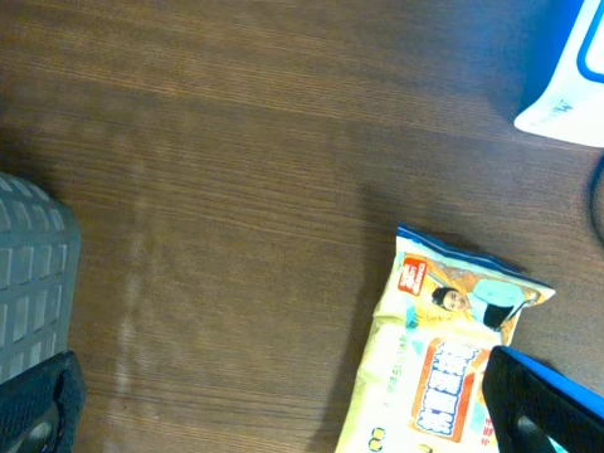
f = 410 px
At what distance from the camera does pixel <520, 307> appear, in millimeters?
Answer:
314
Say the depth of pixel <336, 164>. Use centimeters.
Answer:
34.9
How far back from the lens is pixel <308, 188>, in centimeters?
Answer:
34.9
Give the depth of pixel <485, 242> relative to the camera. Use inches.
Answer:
13.7
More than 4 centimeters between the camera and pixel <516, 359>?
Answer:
yes
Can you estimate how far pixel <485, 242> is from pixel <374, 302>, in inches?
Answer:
4.2
